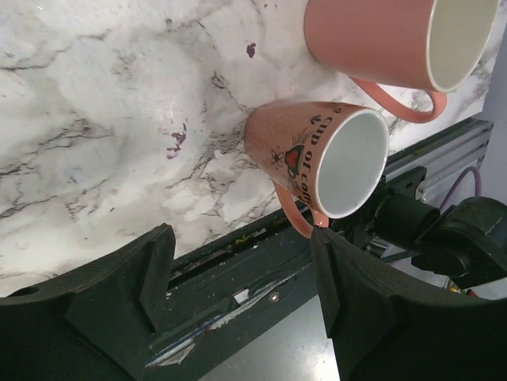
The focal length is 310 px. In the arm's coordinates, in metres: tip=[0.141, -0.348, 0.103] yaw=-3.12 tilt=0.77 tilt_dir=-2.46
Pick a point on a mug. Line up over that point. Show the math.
Mug: at (416, 44)
Going straight down, the gripper lands at: (166, 178)
Gap right in the picture ≈ 0.108 m
Gap up in the picture ≈ 0.084 m
Picture right, in the arm's axes = (cos(yaw), sin(yaw)) = (cos(-3.12), sin(-3.12)) = (-1.000, -0.022)
Picture up, in the arm's axes = (-sin(yaw), cos(yaw)) = (0.022, -1.000)
Move = gap right × picture right + gap up × picture up = 0.108 × (-1.000, -0.022) + 0.084 × (0.022, -1.000) = (-0.106, -0.086) m
Goal = tip + move = (0.141, -0.348) + (-0.106, -0.086) = (0.035, -0.434) m
Length of the move = √((-0.106)² + (-0.086)²) = 0.136 m
Lined up already (within 0.02 m)? 0.136 ≥ 0.02, so no
